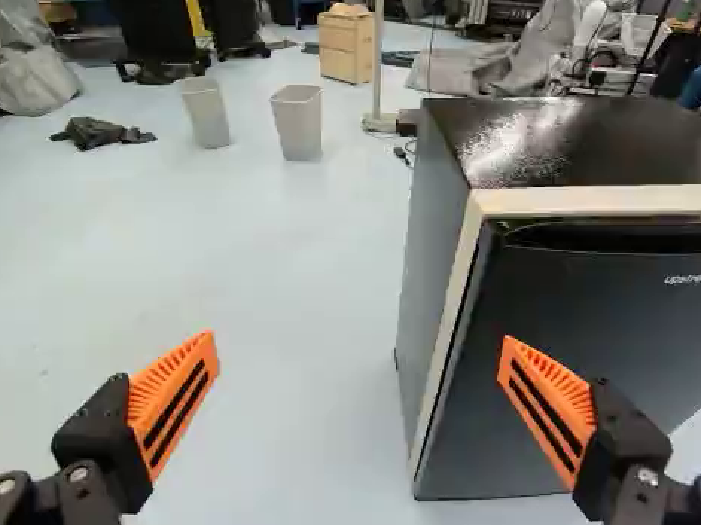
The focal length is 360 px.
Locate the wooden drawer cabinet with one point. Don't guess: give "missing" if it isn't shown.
[346, 42]
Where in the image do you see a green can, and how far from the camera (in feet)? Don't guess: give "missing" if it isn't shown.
missing
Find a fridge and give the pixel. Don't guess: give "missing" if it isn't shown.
[615, 354]
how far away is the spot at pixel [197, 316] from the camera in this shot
4.1 ft
